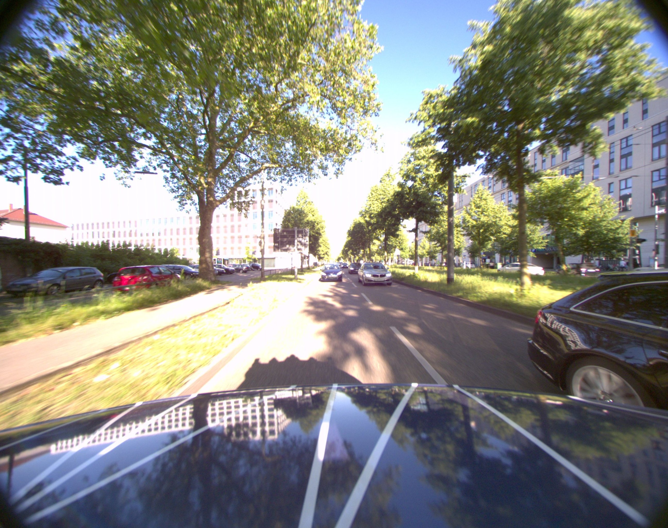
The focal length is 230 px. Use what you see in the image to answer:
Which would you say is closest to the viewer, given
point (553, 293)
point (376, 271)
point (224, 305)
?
point (553, 293)

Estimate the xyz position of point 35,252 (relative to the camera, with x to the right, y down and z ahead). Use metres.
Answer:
(-18.99, -0.88, 14.84)

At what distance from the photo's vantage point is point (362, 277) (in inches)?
614

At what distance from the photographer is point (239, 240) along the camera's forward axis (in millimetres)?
72601

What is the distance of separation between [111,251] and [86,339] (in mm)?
27001

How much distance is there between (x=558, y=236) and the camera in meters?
17.5

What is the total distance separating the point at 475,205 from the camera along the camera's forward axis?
86.7 ft

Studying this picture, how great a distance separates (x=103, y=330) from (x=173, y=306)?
2.86m

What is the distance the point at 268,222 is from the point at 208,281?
60.8 m

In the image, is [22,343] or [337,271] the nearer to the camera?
[22,343]

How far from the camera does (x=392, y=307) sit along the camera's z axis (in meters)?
8.29

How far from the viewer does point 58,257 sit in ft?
53.9

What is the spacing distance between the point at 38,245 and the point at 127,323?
1715cm

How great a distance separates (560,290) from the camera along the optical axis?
2538 mm

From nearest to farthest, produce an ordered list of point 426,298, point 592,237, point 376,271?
point 426,298
point 376,271
point 592,237

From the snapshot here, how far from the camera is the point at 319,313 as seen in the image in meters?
7.87

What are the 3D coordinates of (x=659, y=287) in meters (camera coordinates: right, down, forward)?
(2.61, 0.17, 1.89)

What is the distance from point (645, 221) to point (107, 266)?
63.3 m

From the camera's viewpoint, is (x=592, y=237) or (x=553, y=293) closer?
(x=553, y=293)

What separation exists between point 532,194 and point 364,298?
58.0 feet

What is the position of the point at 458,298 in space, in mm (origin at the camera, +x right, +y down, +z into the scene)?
(4557, 1169, 8682)

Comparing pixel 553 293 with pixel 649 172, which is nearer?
pixel 553 293

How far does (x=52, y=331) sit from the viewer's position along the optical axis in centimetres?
483
